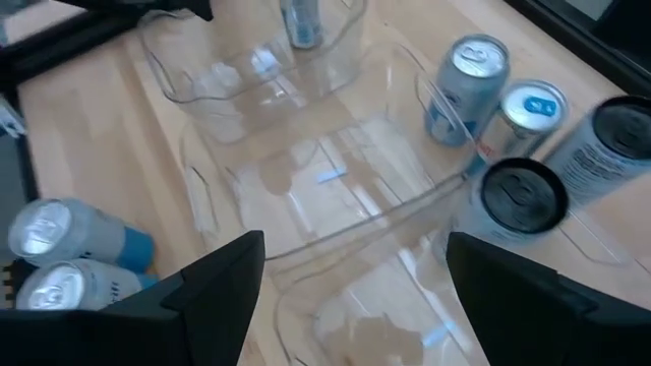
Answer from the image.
(1) If the gripper pulled the black-topped can @ (516,204) sideways toward itself, which way would the black-topped can @ (516,204) slide, right or left, from the camera's view?
Solution: left
(2) Looking at a see-through print of this image from the printed side, is the blue soda can @ (62,230) to the right or left of the black-topped can @ (516,204)?
Solution: left
(3) In which direction, right or left, would the blue soda can @ (62,230) travel across the frame if it were taken away from the middle?
Solution: left
